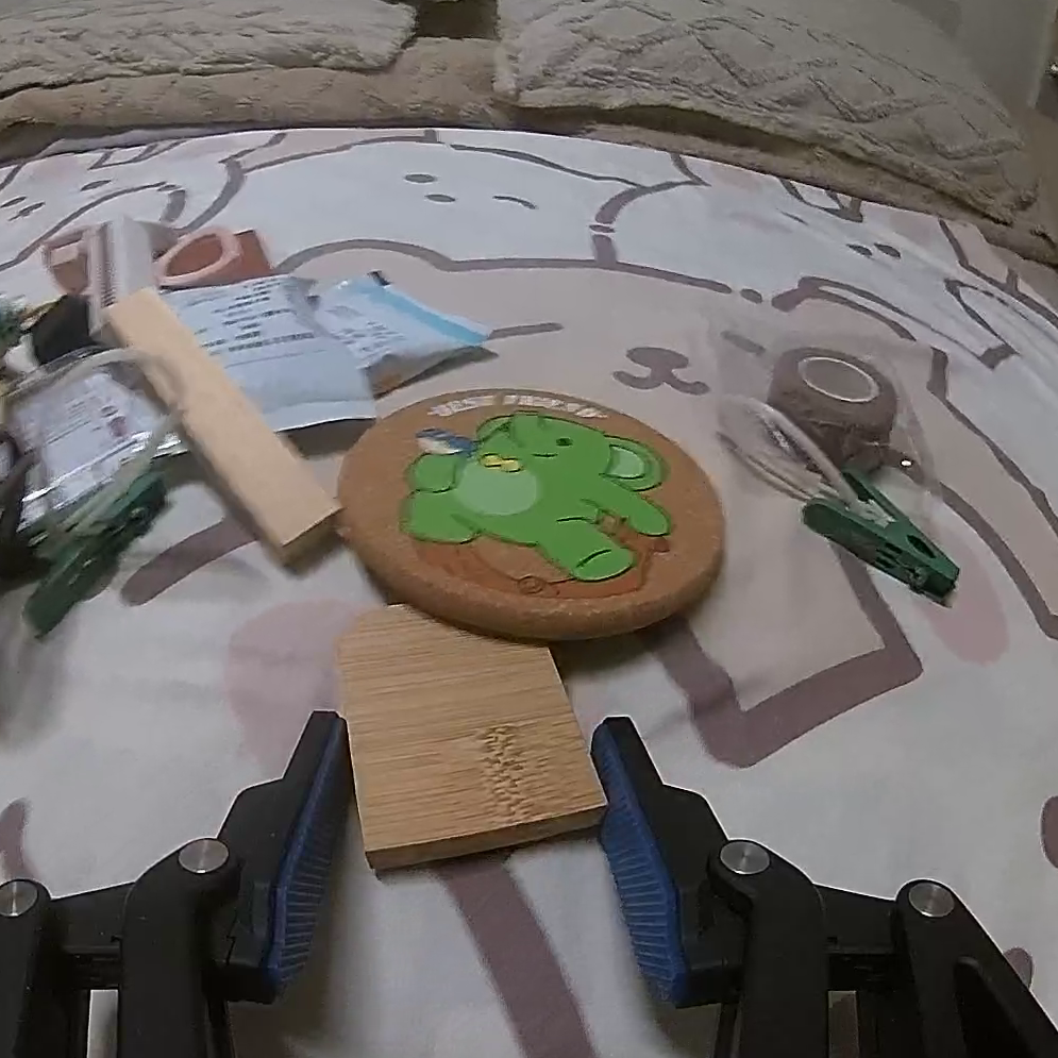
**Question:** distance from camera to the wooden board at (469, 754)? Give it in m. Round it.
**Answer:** 0.11 metres

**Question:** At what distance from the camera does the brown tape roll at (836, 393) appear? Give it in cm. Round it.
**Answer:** 18 centimetres

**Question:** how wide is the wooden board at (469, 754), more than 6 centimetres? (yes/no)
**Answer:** No

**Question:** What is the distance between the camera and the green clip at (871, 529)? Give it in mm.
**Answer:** 160 millimetres

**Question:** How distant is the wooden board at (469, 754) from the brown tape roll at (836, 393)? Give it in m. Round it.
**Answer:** 0.16 metres

